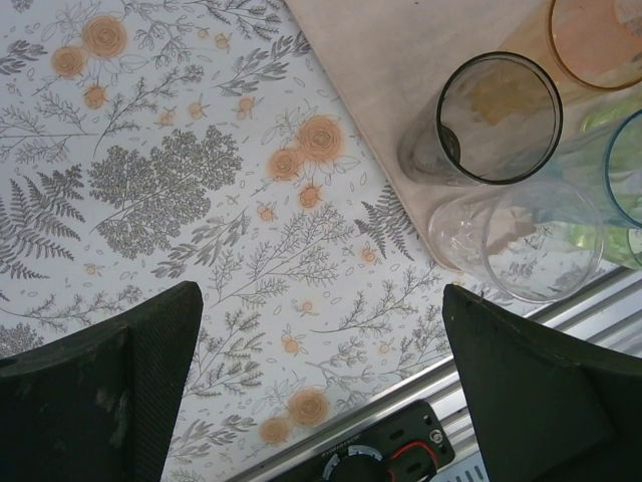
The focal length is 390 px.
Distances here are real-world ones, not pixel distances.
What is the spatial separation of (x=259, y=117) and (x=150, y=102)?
102 mm

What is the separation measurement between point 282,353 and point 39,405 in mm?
337

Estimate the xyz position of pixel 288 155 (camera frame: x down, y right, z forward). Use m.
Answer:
(-0.084, -0.028, 0.380)

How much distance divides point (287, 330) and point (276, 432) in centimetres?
10.5

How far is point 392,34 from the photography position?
0.376 metres

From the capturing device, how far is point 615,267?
40.6 centimetres

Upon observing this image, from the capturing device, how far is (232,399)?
1.280ft

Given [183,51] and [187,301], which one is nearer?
[187,301]

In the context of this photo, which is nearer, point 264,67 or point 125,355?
point 125,355

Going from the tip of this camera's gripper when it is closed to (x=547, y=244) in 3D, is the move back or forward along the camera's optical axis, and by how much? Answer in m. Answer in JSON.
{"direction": "forward", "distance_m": 0.115}

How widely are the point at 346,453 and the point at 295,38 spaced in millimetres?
410

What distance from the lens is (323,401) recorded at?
0.396 m

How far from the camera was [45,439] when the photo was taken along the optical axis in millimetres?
67

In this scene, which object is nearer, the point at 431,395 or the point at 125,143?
the point at 125,143

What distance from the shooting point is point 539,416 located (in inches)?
3.28

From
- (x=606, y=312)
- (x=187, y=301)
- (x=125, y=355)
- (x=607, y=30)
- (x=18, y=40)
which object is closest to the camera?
(x=125, y=355)

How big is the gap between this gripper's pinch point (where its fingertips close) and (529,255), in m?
0.181

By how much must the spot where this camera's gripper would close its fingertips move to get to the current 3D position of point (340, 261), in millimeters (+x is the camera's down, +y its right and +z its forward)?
(1, 22, 240)

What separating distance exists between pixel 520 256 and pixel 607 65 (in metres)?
0.138

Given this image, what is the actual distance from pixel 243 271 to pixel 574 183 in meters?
0.285

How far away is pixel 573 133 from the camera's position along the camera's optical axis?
0.389 metres

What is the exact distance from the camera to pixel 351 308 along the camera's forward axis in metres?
0.393

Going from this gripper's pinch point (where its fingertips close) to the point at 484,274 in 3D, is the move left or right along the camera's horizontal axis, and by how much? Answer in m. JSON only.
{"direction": "right", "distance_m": 0.111}

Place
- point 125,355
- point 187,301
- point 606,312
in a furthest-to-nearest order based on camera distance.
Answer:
point 606,312, point 187,301, point 125,355

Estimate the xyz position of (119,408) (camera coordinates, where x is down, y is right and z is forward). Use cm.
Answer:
(3.8, -4.6, 9.0)

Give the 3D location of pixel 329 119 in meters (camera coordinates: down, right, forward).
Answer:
(-0.118, 0.012, 0.380)

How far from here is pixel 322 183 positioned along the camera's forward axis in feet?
1.257
